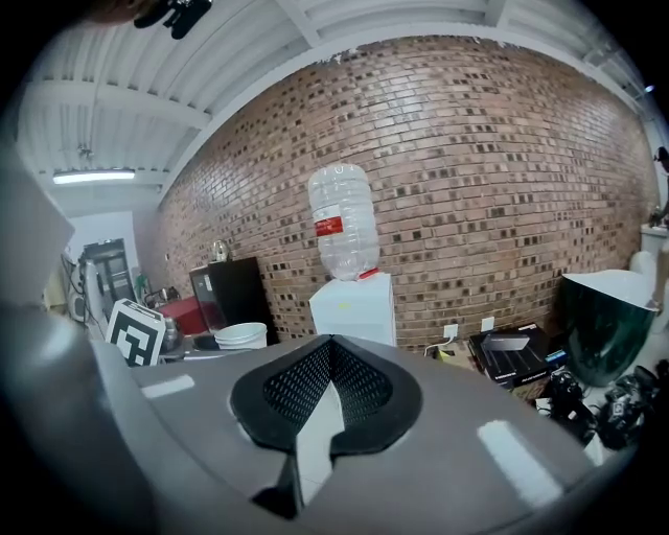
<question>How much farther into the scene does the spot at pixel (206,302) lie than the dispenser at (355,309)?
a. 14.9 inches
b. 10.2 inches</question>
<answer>a. 14.9 inches</answer>
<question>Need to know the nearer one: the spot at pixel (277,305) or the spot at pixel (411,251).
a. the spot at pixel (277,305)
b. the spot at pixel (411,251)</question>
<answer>b. the spot at pixel (411,251)</answer>
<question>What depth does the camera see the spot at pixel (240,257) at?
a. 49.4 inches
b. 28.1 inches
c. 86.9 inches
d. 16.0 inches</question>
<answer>a. 49.4 inches</answer>
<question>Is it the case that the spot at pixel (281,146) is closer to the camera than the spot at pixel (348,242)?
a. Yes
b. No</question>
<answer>b. No</answer>
